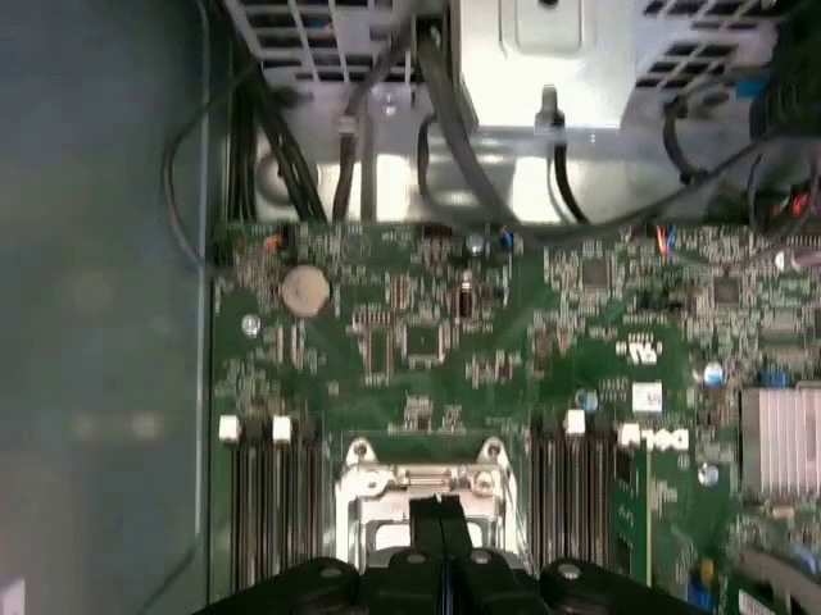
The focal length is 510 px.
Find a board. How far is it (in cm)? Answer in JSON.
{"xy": [606, 355], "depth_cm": 21.7}
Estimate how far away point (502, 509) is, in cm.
21.0
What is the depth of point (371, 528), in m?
0.206
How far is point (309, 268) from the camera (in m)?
0.209
